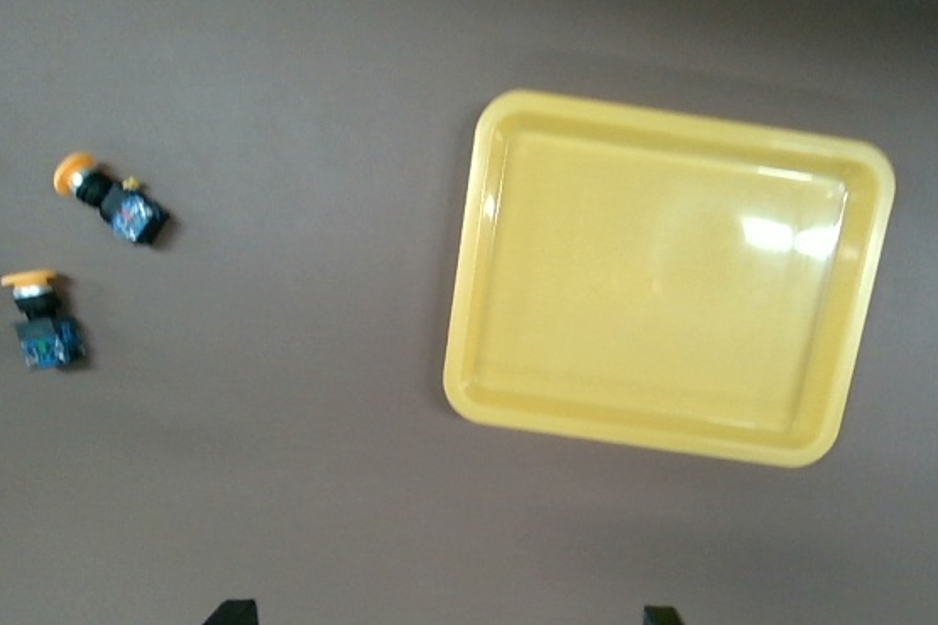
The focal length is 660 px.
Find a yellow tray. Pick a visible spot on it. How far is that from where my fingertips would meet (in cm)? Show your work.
Where the fingertips would meet: pixel (456, 619), depth ≈ 16.4 cm
Yellow tray: pixel (666, 269), depth ≈ 55.0 cm
Ahead = object depth − fingertip depth = 55.0 − 16.4 = 38.6 cm
Right of the fingertips ≈ 15.1 cm
Down from the fingertips ≈ -15.4 cm
Distance = √(ahead² + right² + down²) = √(38.6² + 15.1² + (-15.4)²) = 44.2 cm
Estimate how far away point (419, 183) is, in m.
0.543
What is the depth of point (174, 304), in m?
0.565
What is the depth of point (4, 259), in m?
0.561
